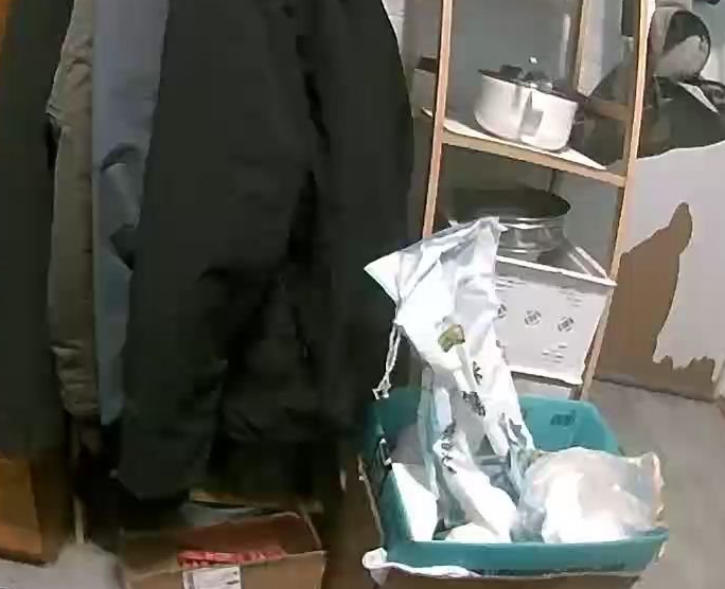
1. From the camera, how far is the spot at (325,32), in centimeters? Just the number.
65.3
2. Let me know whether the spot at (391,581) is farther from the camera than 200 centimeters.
no
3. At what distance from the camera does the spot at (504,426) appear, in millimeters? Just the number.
737
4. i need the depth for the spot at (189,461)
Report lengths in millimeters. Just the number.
659
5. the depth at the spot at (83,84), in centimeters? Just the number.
56.8
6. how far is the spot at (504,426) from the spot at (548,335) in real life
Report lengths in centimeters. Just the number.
22.9
